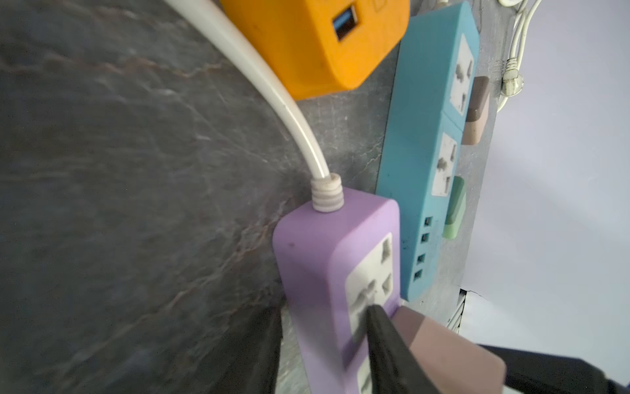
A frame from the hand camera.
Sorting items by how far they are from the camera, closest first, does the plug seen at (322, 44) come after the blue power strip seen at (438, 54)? No
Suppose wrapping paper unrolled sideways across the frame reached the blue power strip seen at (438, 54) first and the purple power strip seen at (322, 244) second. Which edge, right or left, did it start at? Right
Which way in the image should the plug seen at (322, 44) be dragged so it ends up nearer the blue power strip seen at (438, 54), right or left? Right
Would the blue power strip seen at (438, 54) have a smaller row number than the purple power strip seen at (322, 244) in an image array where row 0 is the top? Yes
